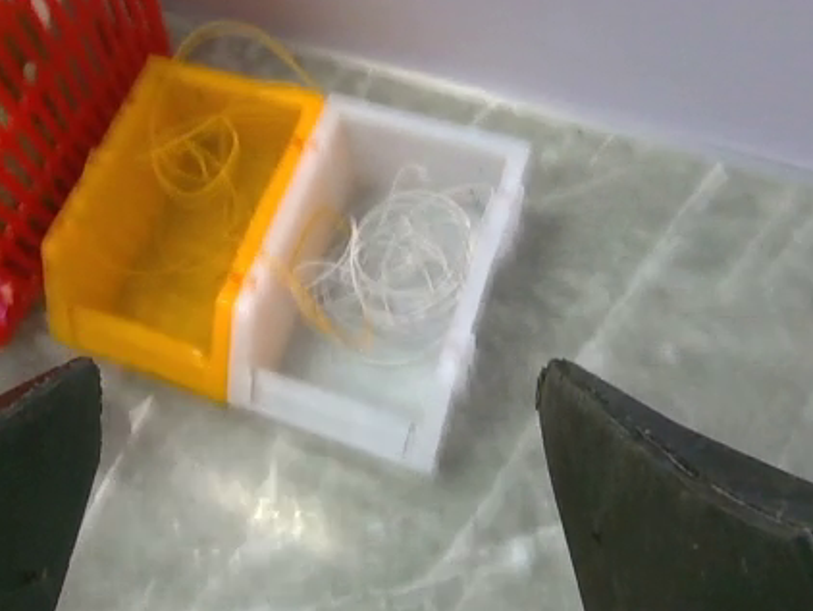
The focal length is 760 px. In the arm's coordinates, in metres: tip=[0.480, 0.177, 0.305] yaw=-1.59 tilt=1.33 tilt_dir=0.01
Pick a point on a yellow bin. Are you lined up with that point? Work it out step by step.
Yellow bin: at (153, 239)
Where the gripper would land if it went straight down: (410, 553)
Error right in the image ≈ -0.165 m
Error up in the image ≈ 0.198 m
Image right, in the arm's axes = (cos(yaw), sin(yaw)) = (cos(-1.59), sin(-1.59)) = (-0.019, -1.000)
Image up, in the arm's axes = (-sin(yaw), cos(yaw)) = (1.000, -0.019)
Move = error right × image right + error up × image up = -0.165 × (-0.019, -1.000) + 0.198 × (1.000, -0.019) = (0.201, 0.161) m
New position = tip + move = (0.480, 0.177) + (0.201, 0.161) = (0.681, 0.338) m
Distance to move = √(0.201² + 0.161²) = 0.258 m
Lined up (within 0.02 m)? 0.258 ≥ 0.02, so no
